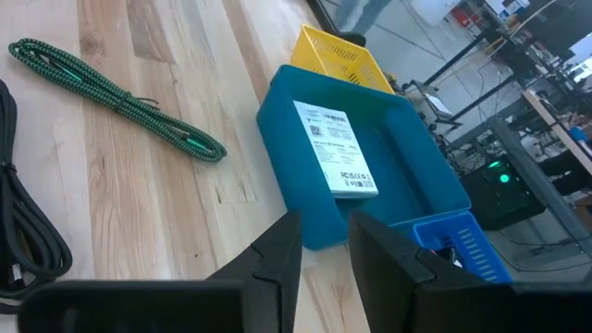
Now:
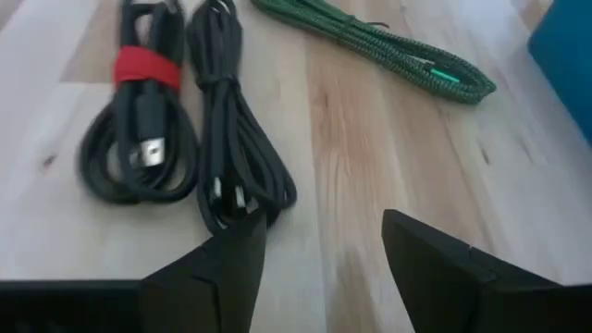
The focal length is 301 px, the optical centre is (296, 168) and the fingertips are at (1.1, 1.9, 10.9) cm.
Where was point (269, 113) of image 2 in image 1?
[47, 172]
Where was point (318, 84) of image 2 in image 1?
[96, 147]
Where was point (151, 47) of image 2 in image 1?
out of view
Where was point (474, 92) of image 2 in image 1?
[215, 156]
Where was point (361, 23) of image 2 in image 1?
[134, 99]
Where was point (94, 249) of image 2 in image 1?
out of view
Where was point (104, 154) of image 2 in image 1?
out of view
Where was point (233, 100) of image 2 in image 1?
[7, 184]
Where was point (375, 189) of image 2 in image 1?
[139, 228]
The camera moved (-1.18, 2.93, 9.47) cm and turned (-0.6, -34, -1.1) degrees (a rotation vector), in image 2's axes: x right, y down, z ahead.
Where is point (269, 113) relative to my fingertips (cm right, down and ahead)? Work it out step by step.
In image 1: (47, 172)
Lens distortion: small
Without the rotation = (47, 172) rotated by (0.6, 34, 1.1) degrees = (266, 166)
Parallax in y = 166 - 113 = 53 px
Pixels from centre = 166 - 168 = -2 px
Depth = (focal length × move down - pixels from centre × move ahead) / parallax = (301 × 2.93 - (-2) × 9.47) / 53 = (881.93 - (-18.94)) / 53 = 900.87 / 53 = 17.0 cm
Right of the camera = (x - centre x) × depth / focal length = (269 - 296) × 17.0 / 301 = -1.5 cm
Down from the camera = (y - centre y) × depth / focal length = (113 - 168) × 17.0 / 301 = -3.1 cm
Offset = (right, down, depth) - fingertips = (-1.5, -3.1, 17.0) - (1.1, 1.9, 10.9) = (-2.6, -5.0, 6.1) cm
If I closed now, would that point be between the fingertips? no
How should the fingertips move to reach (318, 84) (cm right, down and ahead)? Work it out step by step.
In image 1: (96, 147)
Lens distortion: small
Without the rotation = (96, 147) rotated by (0.6, 34, 1.1) degrees = (298, 146)
Parallax in y = 146 - 84 = 62 px
Pixels from centre = 146 - 168 = -22 px
Depth = (focal length × move down - pixels from centre × move ahead) / parallax = (301 × 2.93 - (-22) × 9.47) / 62 = (881.93 - (-208.34)) / 62 = 1090.27 / 62 = 17.6 cm
Right of the camera = (x - centre x) × depth / focal length = (318 - 296) × 17.6 / 301 = 1.3 cm
Down from the camera = (y - centre y) × depth / focal length = (84 - 168) × 17.6 / 301 = -4.9 cm
Offset = (right, down, depth) - fingertips = (1.3, -4.9, 17.6) - (1.1, 1.9, 10.9) = (0.2, -6.8, 6.7) cm
If I closed now, would that point be between the fingertips? no
